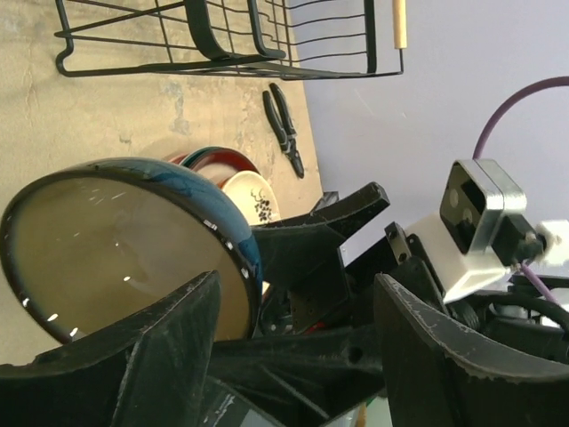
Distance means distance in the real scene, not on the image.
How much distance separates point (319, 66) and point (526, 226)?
2.090 feet

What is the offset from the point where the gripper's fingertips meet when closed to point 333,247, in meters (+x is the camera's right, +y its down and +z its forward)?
(0.028, -0.002, 0.106)

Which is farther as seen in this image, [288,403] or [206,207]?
[288,403]

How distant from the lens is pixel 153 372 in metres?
0.09

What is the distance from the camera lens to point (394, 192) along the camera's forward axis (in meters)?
0.80

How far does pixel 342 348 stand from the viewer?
0.17 metres

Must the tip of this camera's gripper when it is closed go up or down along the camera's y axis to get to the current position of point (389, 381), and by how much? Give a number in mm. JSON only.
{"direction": "down", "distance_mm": 25}

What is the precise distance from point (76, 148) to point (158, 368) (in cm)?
28.1

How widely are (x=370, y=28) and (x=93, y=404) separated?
0.61 m

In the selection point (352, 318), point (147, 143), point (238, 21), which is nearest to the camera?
point (352, 318)

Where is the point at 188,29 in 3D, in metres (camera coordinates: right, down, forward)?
(-0.106, -0.202, 0.431)

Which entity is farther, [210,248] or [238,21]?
[238,21]

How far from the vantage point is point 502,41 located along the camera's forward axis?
1.973 feet

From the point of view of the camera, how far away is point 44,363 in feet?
0.24

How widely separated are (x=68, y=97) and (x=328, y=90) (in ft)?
1.77

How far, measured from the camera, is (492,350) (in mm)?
71

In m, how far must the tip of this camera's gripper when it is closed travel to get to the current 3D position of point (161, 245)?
0.07

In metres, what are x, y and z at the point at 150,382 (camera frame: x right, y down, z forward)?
(-0.029, 0.037, 0.087)

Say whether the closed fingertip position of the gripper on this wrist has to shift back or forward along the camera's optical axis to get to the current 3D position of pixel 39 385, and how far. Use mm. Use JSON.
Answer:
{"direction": "back", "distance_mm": 95}

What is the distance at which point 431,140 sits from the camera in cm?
72.0

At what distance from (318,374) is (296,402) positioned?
2.3cm

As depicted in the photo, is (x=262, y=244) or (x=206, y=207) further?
(x=262, y=244)

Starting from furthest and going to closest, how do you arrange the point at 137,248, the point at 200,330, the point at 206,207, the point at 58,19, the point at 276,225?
the point at 58,19
the point at 276,225
the point at 137,248
the point at 206,207
the point at 200,330

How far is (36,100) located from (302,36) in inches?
21.46

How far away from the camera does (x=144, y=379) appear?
0.274 feet

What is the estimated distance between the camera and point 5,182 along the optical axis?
0.28 meters

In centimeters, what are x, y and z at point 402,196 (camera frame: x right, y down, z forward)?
(25.0, -3.7, 79.7)
